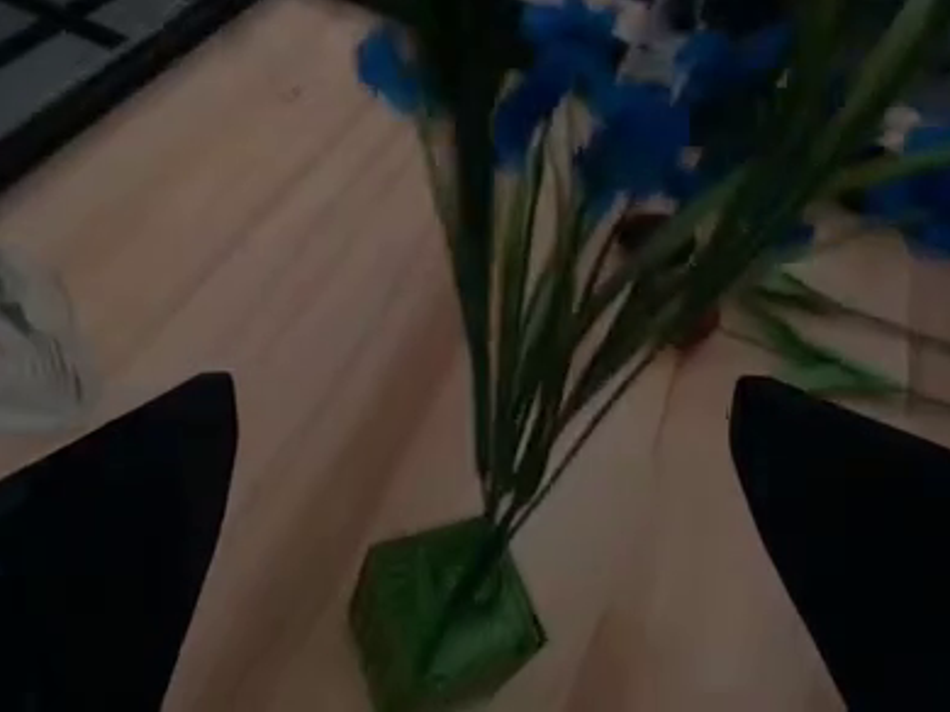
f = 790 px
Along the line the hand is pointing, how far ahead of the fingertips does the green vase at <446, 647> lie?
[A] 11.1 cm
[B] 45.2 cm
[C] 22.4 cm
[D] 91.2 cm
A

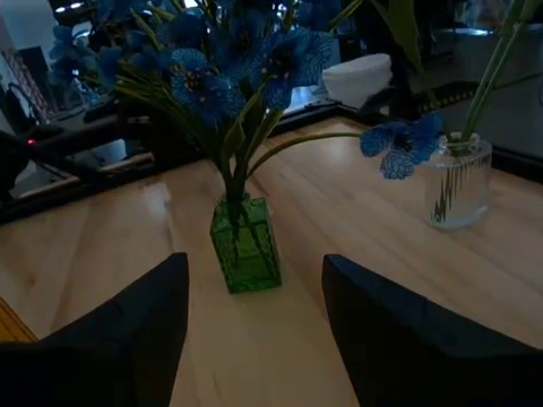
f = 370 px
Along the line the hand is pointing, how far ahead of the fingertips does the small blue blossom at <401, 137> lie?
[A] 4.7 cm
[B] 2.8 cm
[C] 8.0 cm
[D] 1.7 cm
C

